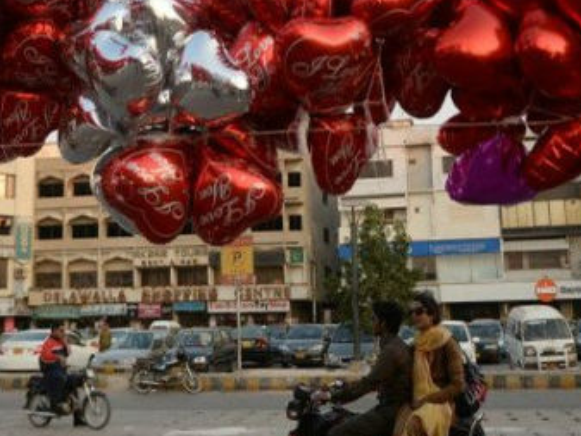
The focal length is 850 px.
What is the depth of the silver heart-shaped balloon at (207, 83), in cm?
312.9
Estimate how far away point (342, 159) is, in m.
3.38
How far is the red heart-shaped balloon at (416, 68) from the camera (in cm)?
334.2
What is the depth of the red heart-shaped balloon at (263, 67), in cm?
317.6
